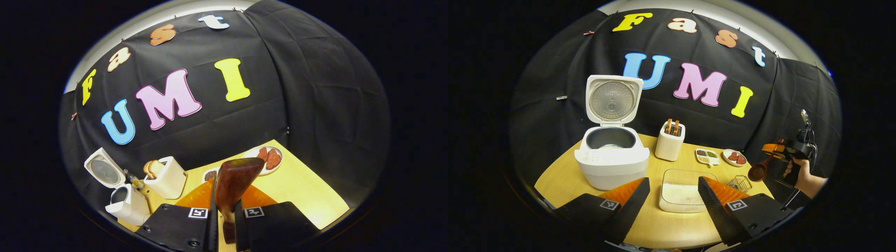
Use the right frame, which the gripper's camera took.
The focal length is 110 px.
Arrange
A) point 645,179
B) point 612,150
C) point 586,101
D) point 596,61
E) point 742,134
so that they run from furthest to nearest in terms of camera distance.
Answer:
point 742,134 > point 596,61 > point 586,101 > point 612,150 > point 645,179

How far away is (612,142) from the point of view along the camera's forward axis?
18.42 inches

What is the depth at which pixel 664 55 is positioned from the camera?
0.624 metres

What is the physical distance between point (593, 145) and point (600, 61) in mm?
731

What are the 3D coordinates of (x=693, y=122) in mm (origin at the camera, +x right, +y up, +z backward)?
(154, 50, -831)

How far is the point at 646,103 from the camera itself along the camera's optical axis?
2.479 feet

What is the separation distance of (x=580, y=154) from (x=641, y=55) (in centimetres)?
77.3

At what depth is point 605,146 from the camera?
44.9 centimetres

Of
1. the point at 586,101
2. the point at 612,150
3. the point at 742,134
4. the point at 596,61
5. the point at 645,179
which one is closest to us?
the point at 645,179

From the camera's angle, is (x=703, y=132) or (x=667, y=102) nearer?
(x=667, y=102)

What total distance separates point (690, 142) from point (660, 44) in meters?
0.897

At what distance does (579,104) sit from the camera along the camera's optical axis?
66.1 cm

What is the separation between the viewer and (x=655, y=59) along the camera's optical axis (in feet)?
2.076

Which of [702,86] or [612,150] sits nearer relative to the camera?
[612,150]

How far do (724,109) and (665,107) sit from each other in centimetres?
45.6

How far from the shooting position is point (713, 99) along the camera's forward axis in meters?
0.767

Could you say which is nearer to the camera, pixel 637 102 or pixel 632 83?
pixel 632 83

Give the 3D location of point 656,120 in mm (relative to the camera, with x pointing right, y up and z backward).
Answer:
(-117, 58, -810)

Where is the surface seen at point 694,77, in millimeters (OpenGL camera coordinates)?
(152, 404, -696)

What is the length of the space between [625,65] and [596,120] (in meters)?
0.515

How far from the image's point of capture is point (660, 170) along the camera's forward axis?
1.599 feet

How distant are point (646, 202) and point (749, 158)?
91.1 cm

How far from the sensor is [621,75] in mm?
656
